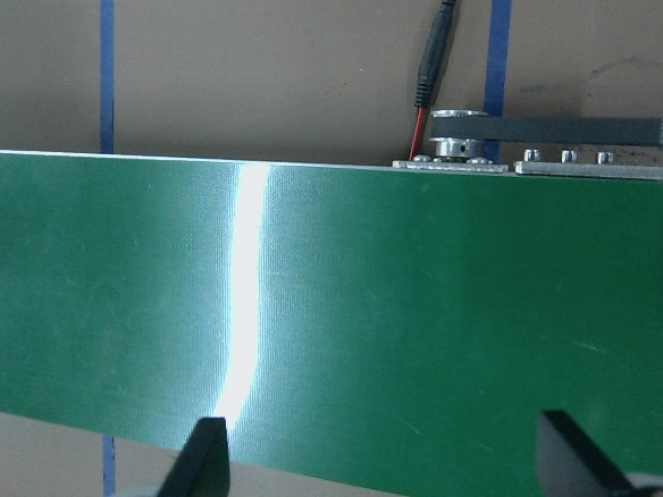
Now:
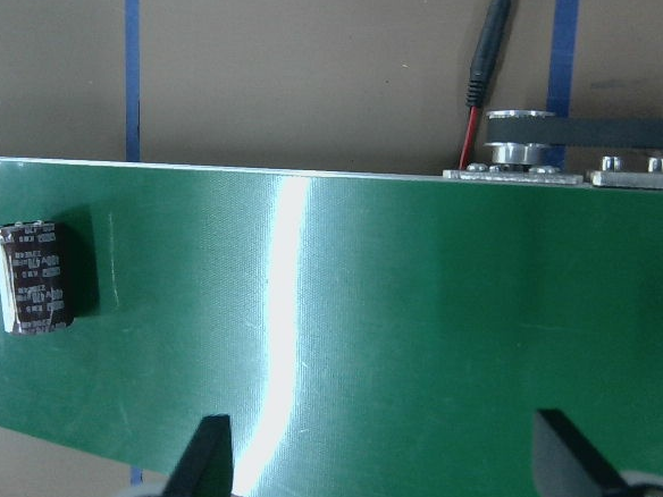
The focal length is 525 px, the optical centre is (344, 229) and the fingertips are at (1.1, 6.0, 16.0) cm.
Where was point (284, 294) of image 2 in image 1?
[247, 275]
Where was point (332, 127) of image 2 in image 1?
[292, 123]
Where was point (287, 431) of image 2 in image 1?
[256, 405]
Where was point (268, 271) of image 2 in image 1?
[232, 254]
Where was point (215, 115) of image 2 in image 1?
[183, 111]
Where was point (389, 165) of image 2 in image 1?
[346, 157]
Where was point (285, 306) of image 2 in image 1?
[248, 286]
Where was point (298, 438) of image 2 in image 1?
[265, 411]
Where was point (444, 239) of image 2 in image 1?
[393, 221]
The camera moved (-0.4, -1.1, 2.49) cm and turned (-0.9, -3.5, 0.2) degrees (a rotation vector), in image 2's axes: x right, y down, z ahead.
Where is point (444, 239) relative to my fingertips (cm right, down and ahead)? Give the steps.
In image 1: (393, 221)
Lens distortion: small
With the camera's turn undone = (393, 221) rotated by (0.9, 3.5, -0.2) degrees = (426, 212)
Disparity in y = 212 - 239 = -27 px
Pixels from centre = 212 - 229 = -17 px
Depth = (focal length · move down - pixels from centre · move ahead) / disparity = (525 · (-1.1) - (-17) · 2.49) / (-27) = (-577.5 - (-42.33)) / (-27) = -535.17 / (-27) = 19.8 cm
Right of the camera = (x - centre x) · depth / focal length = (444 - 344) · 19.8 / 525 = 3.8 cm
Down from the camera = (y - centre y) · depth / focal length = (239 - 229) · 19.8 / 525 = 0.4 cm
Offset = (right, down, depth) - fingertips = (3.8, 0.4, 19.8) - (1.1, 6.0, 16.0) = (2.7, -5.6, 3.8) cm
Would the fingertips close on that exact spot? no
